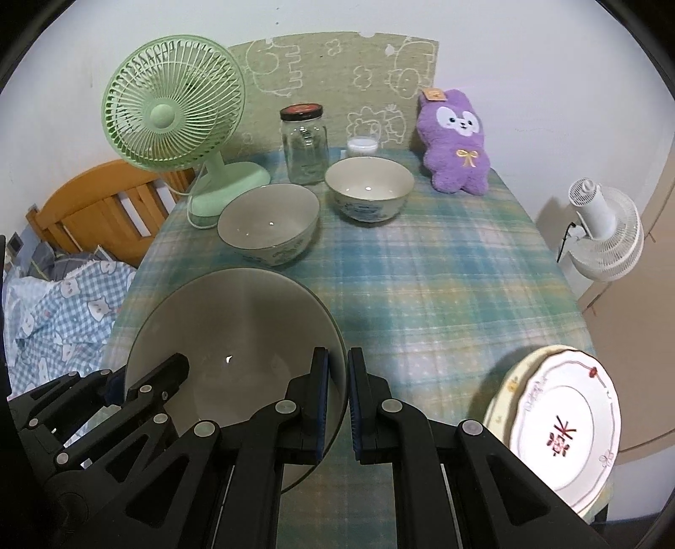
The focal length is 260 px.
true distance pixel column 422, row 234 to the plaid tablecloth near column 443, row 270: 7 centimetres
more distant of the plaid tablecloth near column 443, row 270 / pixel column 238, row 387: the plaid tablecloth near column 443, row 270
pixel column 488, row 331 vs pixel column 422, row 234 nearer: pixel column 488, row 331
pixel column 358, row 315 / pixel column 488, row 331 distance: 15 centimetres
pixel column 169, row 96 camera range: 20 centimetres
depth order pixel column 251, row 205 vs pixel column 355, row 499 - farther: pixel column 251, row 205
